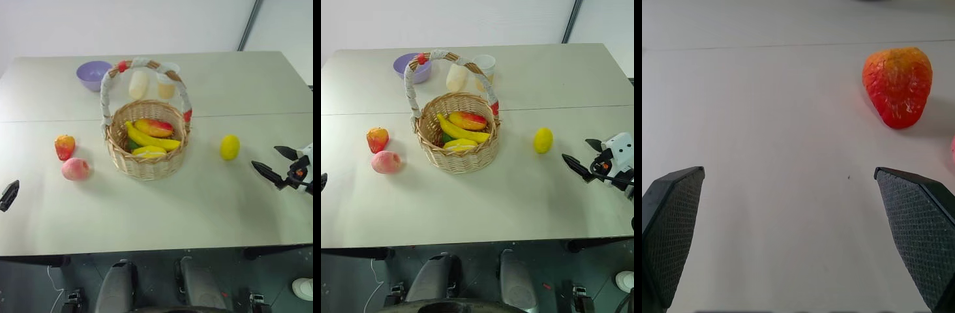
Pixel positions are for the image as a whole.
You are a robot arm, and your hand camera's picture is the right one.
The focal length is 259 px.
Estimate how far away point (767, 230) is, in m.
0.149
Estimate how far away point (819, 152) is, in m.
0.193
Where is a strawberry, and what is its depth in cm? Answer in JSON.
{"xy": [897, 83], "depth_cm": 20.1}
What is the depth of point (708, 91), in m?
0.261
